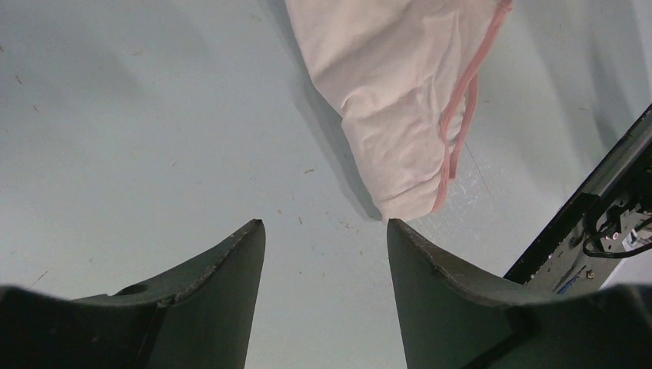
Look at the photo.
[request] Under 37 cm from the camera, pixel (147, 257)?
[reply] yes
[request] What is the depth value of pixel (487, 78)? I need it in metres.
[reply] 0.292 m
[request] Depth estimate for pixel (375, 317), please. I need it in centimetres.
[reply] 29.6 cm
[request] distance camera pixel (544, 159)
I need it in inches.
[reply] 13.6 in
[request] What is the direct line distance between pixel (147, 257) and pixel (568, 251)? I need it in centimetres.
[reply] 44.3 cm
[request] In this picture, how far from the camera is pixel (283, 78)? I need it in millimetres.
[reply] 222 mm
